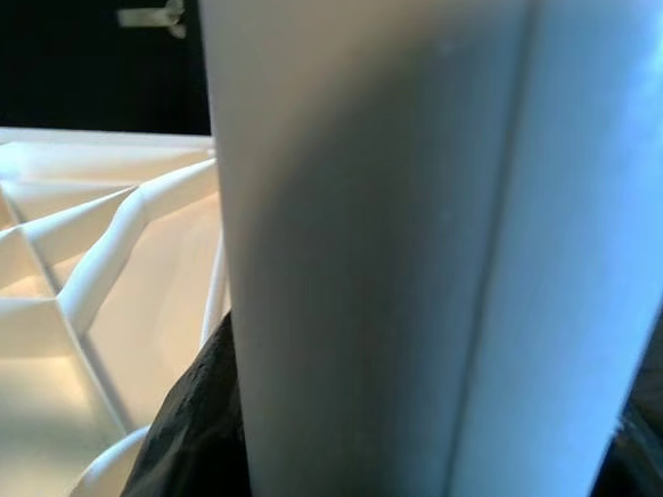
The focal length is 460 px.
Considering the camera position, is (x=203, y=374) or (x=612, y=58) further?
(x=203, y=374)

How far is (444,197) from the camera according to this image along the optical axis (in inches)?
1.84

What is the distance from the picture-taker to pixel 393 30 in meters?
0.042

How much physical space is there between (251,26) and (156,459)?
0.173ft

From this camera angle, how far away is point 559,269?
1.94 inches

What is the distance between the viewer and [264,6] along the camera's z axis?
0.045 metres

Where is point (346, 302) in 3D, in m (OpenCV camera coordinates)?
(0.002, 0.006, 0.052)

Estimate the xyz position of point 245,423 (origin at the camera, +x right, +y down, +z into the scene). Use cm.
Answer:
(-1.1, 2.3, 6.1)

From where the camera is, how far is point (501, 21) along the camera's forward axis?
0.041 m

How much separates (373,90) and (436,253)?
0.018 metres

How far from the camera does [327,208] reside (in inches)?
1.95

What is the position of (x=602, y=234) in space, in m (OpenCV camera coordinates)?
(0.029, -0.001, 0.048)

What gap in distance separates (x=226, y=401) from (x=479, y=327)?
3.5 cm

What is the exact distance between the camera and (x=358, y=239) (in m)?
0.050

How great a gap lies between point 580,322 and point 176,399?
0.054m

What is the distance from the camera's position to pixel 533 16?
0.041 m

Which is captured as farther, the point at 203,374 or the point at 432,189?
the point at 203,374

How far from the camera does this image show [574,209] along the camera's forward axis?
1.85 inches
